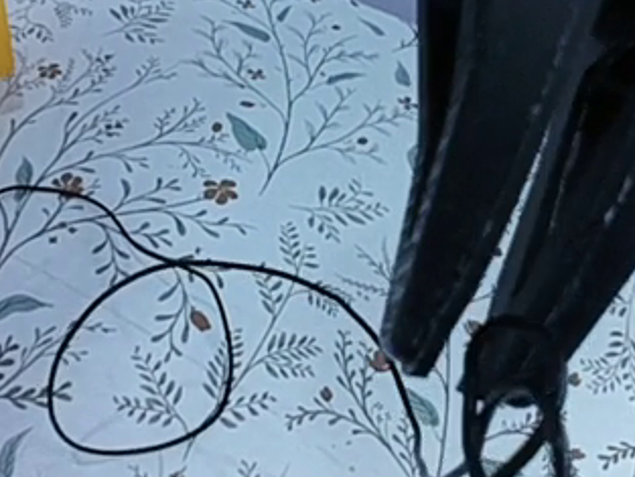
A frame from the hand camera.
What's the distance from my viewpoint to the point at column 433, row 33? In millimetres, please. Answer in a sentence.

From where the picture was taken, the point at column 433, row 33 is about 109 mm away.

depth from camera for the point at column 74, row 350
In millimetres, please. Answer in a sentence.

The point at column 74, row 350 appears at a camera distance of 261 mm.

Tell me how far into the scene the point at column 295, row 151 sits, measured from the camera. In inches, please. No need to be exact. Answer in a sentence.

Along the camera's viewing axis, the point at column 295, row 151 is 15 in out.

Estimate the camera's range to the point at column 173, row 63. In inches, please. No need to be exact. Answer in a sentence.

From the viewpoint of this photo, the point at column 173, row 63 is 16 in away.

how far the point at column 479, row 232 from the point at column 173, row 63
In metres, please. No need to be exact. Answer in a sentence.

Going straight from the point at column 479, row 232 to the point at column 173, row 63 covers 0.36 m.

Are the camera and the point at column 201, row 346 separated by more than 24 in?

nope

